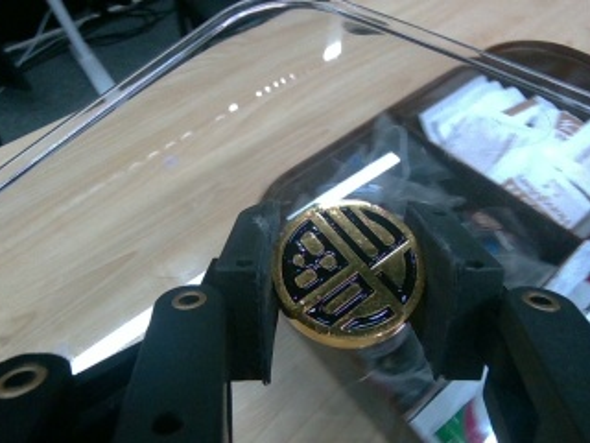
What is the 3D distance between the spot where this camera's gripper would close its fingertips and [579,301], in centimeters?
13.3

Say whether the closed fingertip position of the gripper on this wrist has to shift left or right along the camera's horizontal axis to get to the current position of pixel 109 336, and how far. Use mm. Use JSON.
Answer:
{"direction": "left", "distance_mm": 125}

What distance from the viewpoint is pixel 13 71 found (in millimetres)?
1320

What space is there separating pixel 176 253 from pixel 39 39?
6.143 feet

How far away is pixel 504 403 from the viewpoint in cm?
6.6

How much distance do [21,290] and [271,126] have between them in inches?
8.75

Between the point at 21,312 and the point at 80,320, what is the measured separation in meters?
0.04

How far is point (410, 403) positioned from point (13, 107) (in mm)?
1816

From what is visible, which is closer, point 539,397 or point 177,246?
point 539,397

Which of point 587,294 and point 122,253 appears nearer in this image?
point 587,294

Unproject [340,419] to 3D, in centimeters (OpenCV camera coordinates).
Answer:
(2.3, 10.1, 20.3)

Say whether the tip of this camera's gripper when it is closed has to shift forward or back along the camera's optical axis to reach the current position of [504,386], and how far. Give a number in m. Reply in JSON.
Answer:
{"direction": "back", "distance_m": 0.047}

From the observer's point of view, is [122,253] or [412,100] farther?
[122,253]

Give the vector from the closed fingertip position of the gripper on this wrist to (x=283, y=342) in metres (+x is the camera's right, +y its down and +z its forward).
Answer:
(-0.019, 0.062, 0.117)

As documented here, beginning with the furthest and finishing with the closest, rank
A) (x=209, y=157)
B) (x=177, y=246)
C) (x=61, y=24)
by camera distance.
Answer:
(x=61, y=24) > (x=209, y=157) > (x=177, y=246)

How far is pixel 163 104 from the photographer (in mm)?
384

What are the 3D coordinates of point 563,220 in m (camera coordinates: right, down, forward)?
(0.153, -0.001, 0.223)

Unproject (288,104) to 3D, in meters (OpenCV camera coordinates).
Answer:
(-0.006, -0.105, 0.361)

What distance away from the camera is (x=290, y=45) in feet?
1.38

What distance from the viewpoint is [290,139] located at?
333 millimetres

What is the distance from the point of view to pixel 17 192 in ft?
1.09

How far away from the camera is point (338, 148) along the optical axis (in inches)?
9.23

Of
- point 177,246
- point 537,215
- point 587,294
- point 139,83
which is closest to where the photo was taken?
point 587,294

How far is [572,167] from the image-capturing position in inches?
9.52

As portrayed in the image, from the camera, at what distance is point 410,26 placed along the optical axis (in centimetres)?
41.6

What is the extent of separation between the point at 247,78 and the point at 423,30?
0.19 m

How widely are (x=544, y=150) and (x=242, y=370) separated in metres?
0.25
